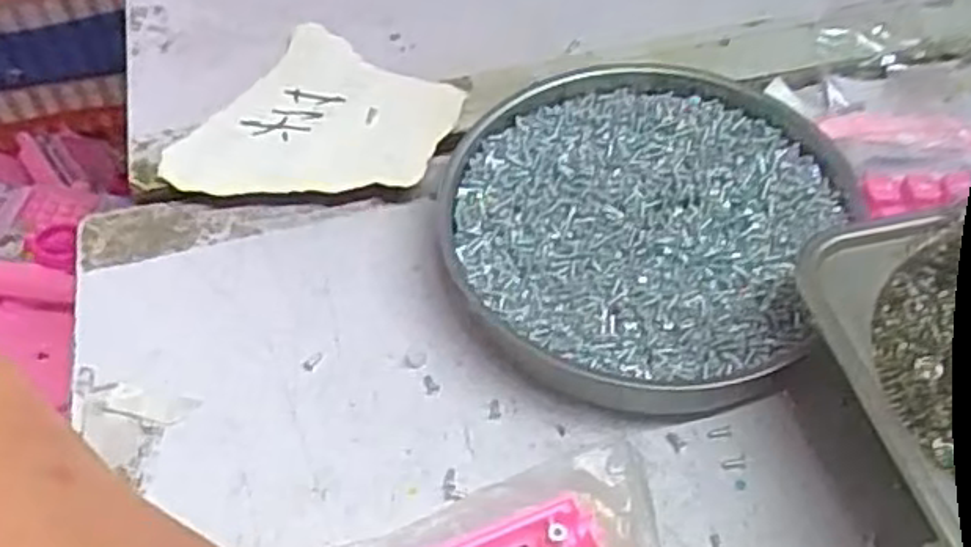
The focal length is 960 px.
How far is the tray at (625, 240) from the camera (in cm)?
32.7
